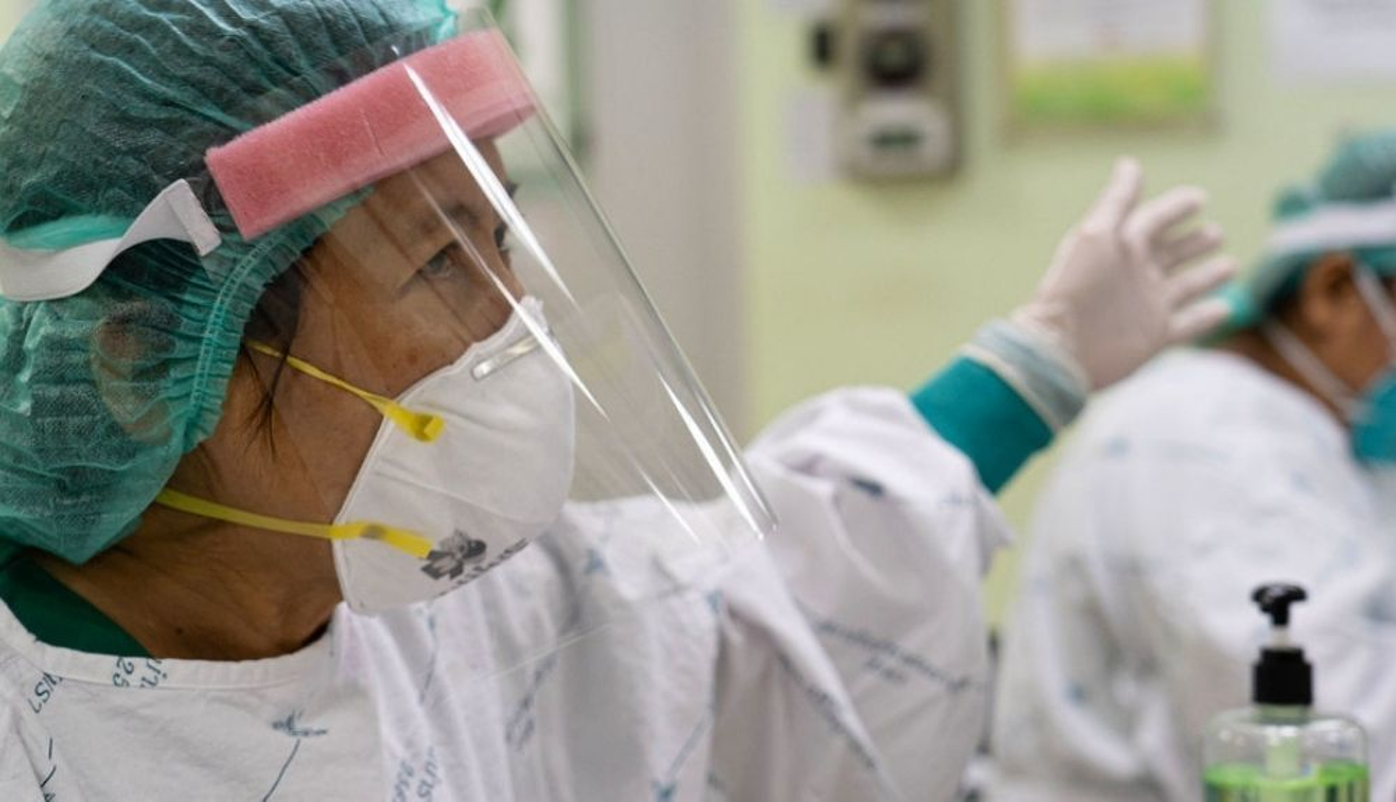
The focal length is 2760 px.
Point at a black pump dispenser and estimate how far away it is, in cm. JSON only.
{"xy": [1282, 653], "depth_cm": 141.4}
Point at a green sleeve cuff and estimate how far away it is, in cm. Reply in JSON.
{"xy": [983, 420], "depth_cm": 159.2}
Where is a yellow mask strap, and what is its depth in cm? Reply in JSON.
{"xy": [300, 527], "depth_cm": 131.8}
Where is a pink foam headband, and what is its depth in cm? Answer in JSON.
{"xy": [369, 131], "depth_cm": 123.6}
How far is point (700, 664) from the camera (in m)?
1.510
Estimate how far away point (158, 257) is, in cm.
125.5
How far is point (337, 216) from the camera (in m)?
1.246
